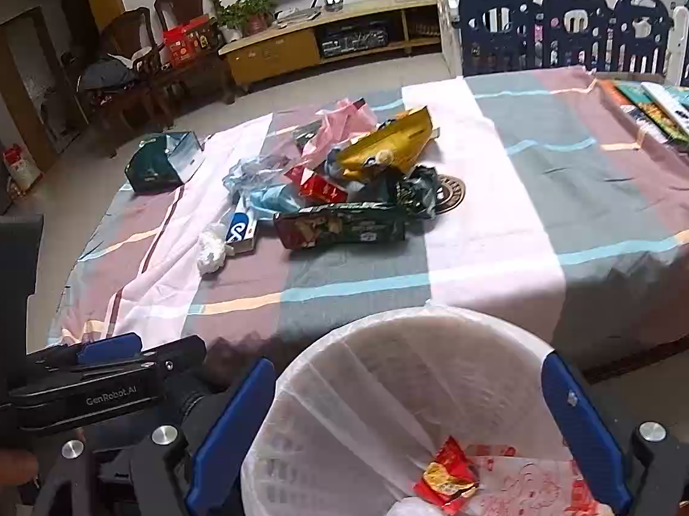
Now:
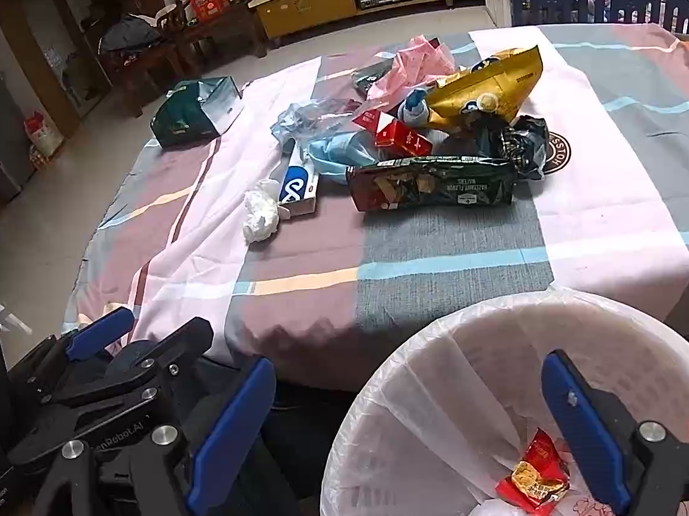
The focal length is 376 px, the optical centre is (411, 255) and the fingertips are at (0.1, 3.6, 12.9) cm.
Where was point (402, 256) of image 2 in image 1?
[315, 283]
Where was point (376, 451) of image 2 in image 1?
[290, 434]
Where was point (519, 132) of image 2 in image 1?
[412, 180]
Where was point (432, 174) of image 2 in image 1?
[340, 218]
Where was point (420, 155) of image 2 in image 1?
[334, 203]
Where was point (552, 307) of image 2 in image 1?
[426, 319]
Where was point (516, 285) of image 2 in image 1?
[400, 303]
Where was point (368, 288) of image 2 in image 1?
[287, 308]
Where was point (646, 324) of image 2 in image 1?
[509, 332]
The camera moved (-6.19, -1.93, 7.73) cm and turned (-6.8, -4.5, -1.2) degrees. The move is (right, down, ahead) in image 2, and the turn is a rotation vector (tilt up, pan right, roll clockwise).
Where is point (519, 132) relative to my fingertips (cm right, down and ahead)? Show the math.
Same point in image 1: (412, 180)
Lens distortion: too large to triangulate
Depth ≈ 31.9 cm
Right of the camera ≈ 9.8 cm
Down from the camera ≈ -11.2 cm
From the fingertips = (right, down, depth) - fingertips = (9.8, -11.2, 31.9) - (0.1, 3.6, 12.9) = (9.7, -14.8, 19.0) cm
Between the fingers? no
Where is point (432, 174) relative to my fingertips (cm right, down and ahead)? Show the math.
Same point in image 1: (340, 218)
Lens distortion: small
Corrected for the turn = (340, 218) rotated by (6.8, 4.5, 1.2) degrees = (370, 172)
Disparity in x = 370 - 432 = -62 px
Pixels from centre = 370 - 411 = -41 px
Depth = (focal length × move right - pixels from centre × move ahead) / disparity = (376 × (-6.19) - (-41) × 7.73) / (-62) = (-2327.44 - (-316.93)) / (-62) = -2010.51 / (-62) = 32.4 cm
Right of the camera = (x - centre x) × depth / focal length = (432 - 411) × 32.4 / 376 = 1.8 cm
Down from the camera = (y - centre y) × depth / focal length = (174 - 255) × 32.4 / 376 = -7.0 cm
From the fingertips = (right, down, depth) - fingertips = (1.8, -7.0, 32.4) - (0.1, 3.6, 12.9) = (1.7, -10.6, 19.5) cm
Between the fingers? no
